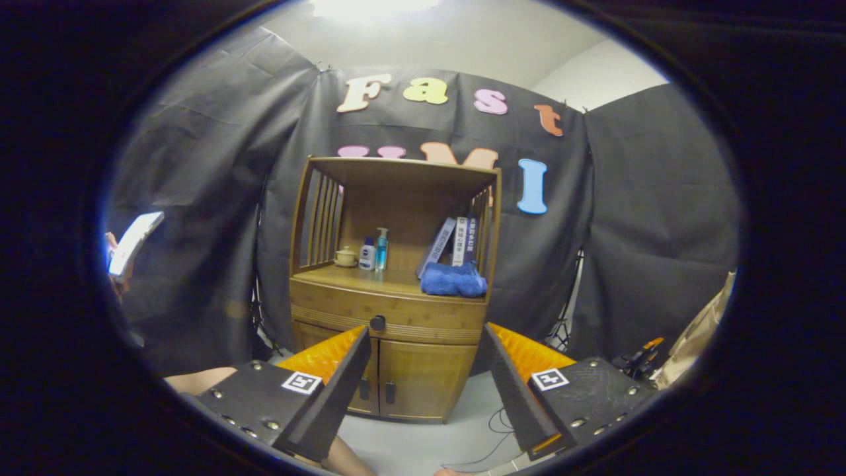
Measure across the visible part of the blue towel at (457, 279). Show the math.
Physical span ≈ 16.7 cm
Edges: (421, 279), (485, 279)
Apparent span = 485 - 421 = 64 px
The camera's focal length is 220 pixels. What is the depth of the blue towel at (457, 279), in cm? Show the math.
Distance from the camera = focal length * physical span / apparent span = 220 * 16.7 / 64 = 57.4 cm
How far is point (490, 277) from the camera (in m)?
0.54
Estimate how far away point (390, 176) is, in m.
0.69
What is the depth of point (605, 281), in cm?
81.0
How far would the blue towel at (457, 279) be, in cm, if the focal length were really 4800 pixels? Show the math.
Distance from the camera = focal length * physical span / apparent span = 4800 * 16.7 / 64 = 1252.5 cm
